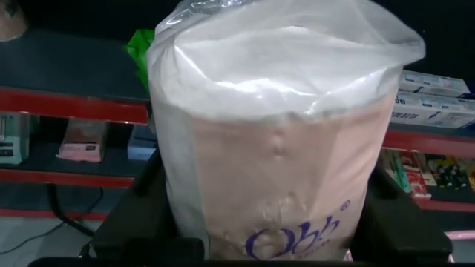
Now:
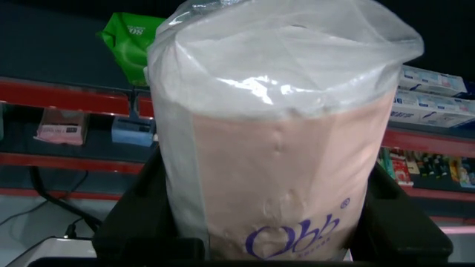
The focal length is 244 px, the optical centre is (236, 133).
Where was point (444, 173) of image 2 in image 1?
[463, 184]
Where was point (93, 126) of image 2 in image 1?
[110, 145]
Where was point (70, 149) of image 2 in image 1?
[88, 166]
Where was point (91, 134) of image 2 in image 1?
[108, 152]
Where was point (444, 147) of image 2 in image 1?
[455, 149]
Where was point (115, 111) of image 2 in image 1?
[132, 120]
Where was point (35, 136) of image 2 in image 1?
[57, 154]
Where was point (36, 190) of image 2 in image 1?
[53, 212]
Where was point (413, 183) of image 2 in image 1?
[430, 195]
